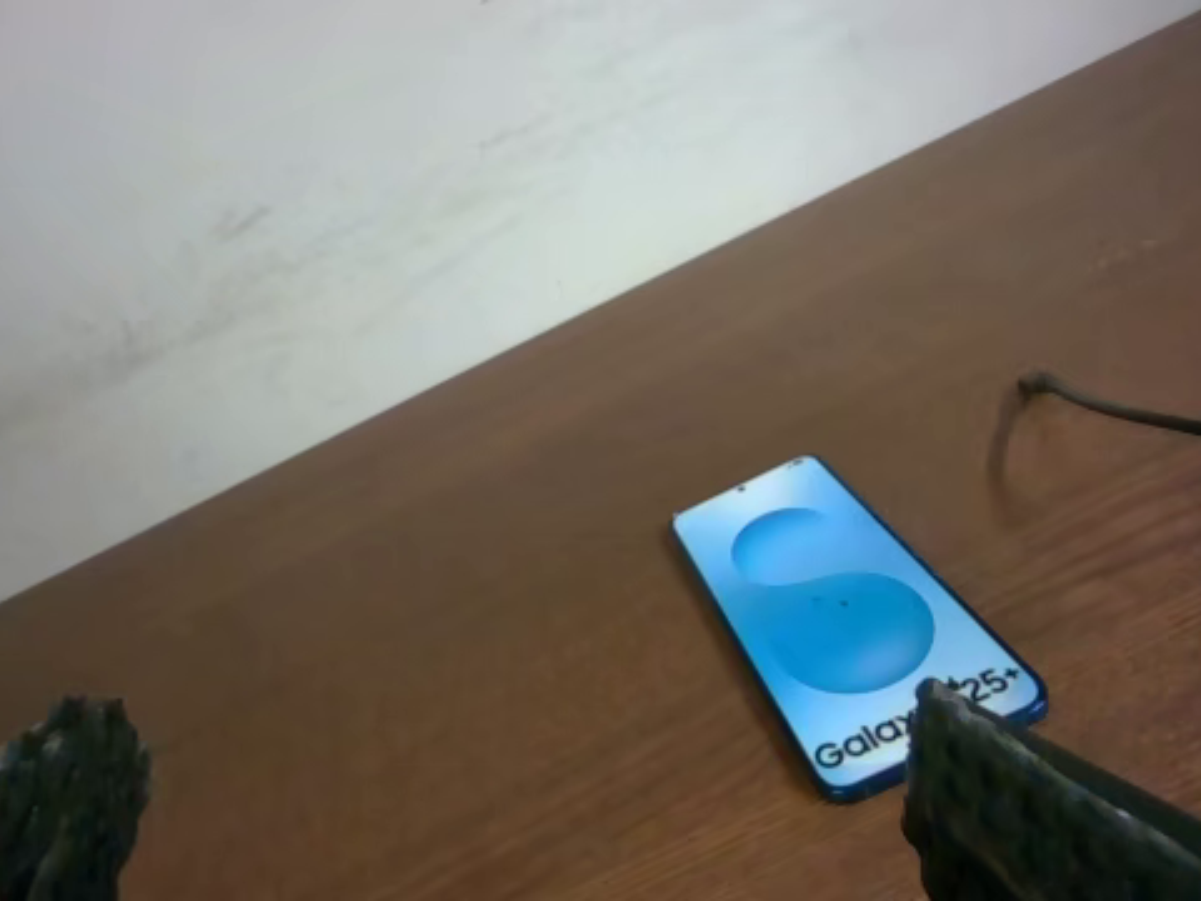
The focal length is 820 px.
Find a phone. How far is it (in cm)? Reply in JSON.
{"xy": [846, 616], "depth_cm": 29.7}
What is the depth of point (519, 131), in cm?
56.9
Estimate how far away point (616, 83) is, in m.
0.568
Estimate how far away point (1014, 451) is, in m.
0.342
